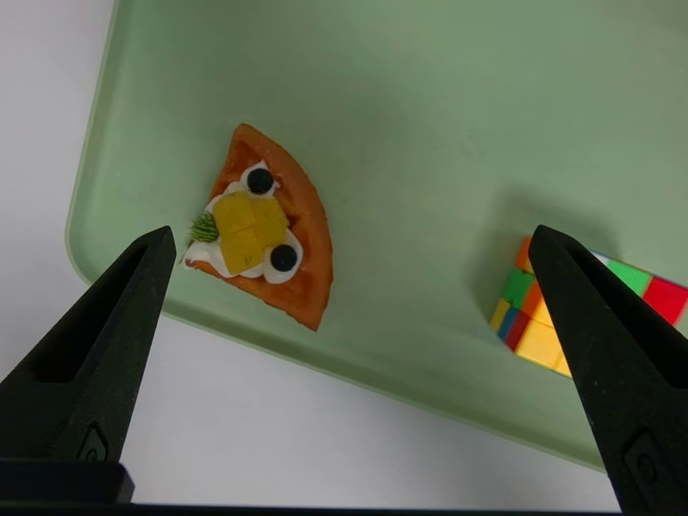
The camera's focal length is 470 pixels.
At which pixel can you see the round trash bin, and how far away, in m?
No round trash bin in this image.
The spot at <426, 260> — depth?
0.267 m.
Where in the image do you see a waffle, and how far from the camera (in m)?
<267, 230>, 0.218 m
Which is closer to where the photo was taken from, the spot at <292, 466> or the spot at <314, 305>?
The spot at <314, 305>.
